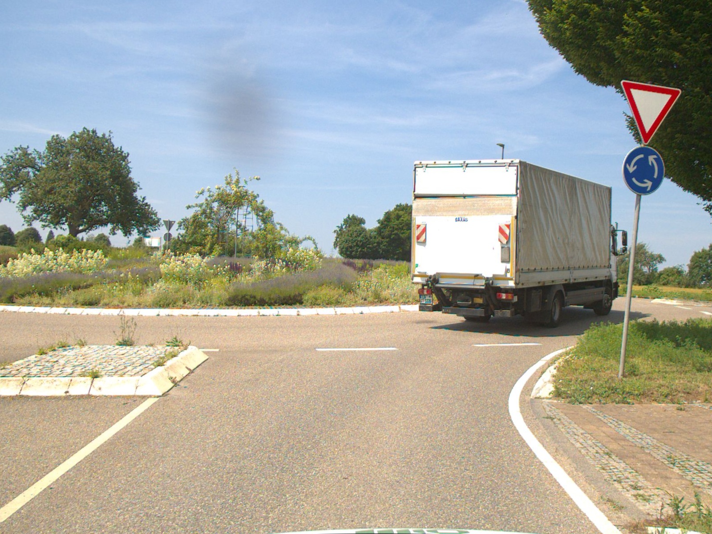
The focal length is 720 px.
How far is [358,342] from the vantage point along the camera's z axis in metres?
13.5

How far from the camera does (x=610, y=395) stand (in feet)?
27.6

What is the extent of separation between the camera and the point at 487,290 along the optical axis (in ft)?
50.1

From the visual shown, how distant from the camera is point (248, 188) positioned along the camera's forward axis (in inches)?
1135

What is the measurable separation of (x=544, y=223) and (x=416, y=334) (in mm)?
3880

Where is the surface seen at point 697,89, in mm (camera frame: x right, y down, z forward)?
(5318, -2629, 11024)

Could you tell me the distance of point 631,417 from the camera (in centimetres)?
744

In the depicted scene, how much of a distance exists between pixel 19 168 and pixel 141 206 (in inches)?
444

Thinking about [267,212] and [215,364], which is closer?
[215,364]

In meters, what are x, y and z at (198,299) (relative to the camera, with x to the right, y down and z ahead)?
(-4.33, 0.84, 19.90)

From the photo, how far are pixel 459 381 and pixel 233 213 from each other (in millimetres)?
22307

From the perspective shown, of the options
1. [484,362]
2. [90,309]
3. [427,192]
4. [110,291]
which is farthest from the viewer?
[110,291]

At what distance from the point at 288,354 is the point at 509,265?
5513mm

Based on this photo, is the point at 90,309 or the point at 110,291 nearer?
the point at 90,309

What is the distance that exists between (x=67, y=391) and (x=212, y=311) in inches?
415

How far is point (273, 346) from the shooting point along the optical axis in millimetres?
12784

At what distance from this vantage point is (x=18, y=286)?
20.8 m

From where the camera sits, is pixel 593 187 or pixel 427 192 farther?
pixel 593 187

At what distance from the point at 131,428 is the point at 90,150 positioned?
6702 centimetres

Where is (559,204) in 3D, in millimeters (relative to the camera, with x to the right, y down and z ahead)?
(4863, -1438, 17087)

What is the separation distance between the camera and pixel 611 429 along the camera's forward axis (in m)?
6.86

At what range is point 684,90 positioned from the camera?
9.21m

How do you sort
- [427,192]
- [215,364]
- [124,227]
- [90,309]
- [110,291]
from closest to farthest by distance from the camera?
[215,364], [427,192], [90,309], [110,291], [124,227]
